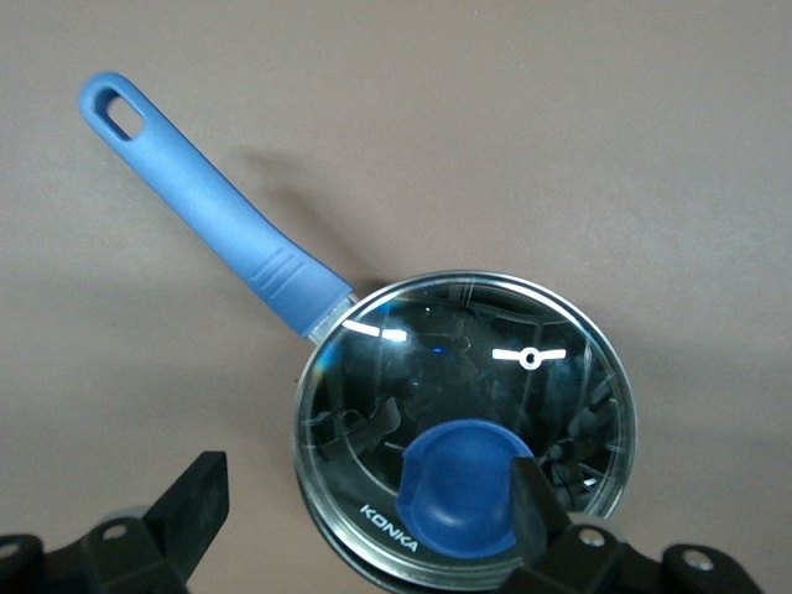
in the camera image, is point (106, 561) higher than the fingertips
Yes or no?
No.

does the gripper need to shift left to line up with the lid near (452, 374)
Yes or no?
no

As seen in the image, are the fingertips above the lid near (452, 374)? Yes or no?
No.

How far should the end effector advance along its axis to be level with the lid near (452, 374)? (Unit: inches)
2.8 inches from the fingertips.

